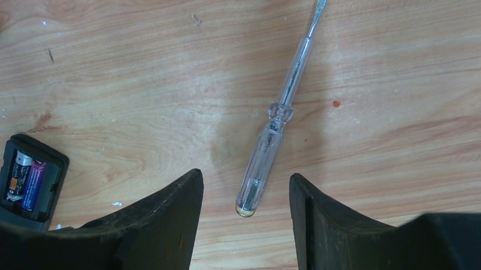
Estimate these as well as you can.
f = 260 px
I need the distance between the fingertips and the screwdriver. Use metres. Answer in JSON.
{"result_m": 0.043}
